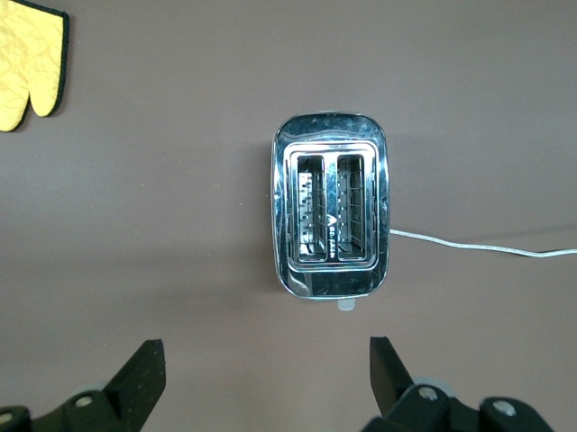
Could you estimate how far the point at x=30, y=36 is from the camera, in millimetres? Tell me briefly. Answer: The point at x=30, y=36 lies at roughly 586 mm from the camera.
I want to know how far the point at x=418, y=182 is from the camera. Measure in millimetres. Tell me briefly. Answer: Relative to the camera, the point at x=418, y=182 sits at a depth of 634 mm.
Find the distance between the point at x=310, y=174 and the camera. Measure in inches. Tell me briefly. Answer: In this image, the depth of the point at x=310, y=174 is roughly 19.8 in.
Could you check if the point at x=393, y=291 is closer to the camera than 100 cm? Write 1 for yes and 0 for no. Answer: 1
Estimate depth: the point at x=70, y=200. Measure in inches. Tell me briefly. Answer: In camera coordinates, the point at x=70, y=200 has a depth of 24.7 in.
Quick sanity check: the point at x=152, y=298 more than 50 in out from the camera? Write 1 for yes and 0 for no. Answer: 0
